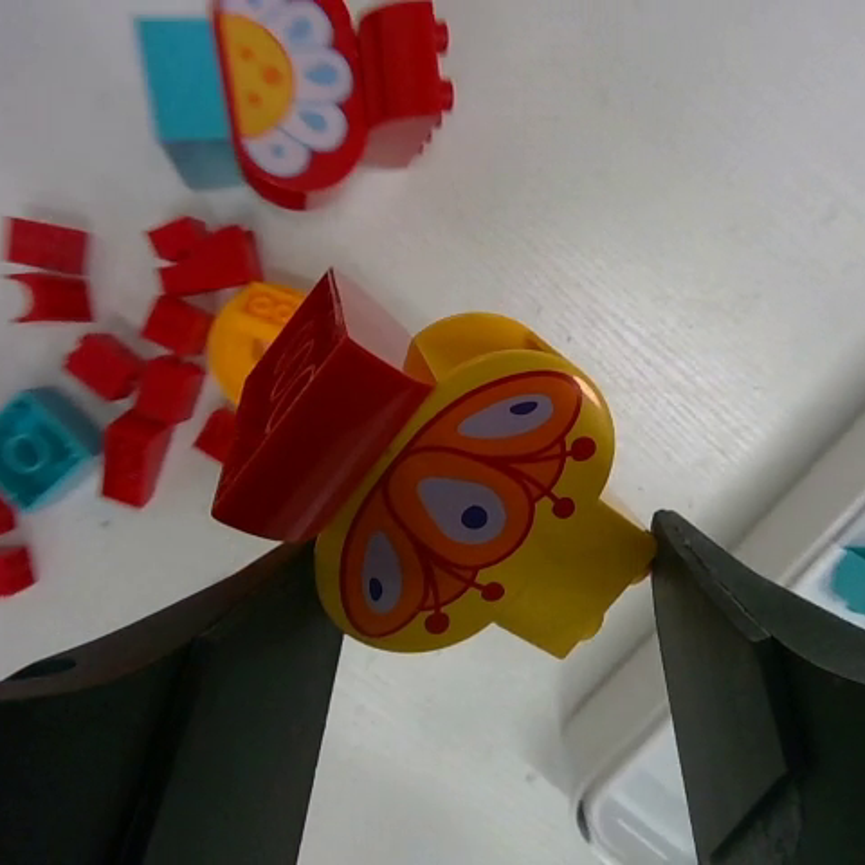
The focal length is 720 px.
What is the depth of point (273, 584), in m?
0.104
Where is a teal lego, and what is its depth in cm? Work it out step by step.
Location: (181, 53)
Edges: (152, 109), (223, 95)
Size in pixels = sqrt((223 - 152)^2 + (109 - 95)^2) = 72 px
Real size ≈ 1.9 cm
Distance = focal length * real size / size in pixels = 720 * 1.9 / 72 = 19.0 cm
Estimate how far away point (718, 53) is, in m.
0.255
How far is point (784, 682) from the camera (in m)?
0.072
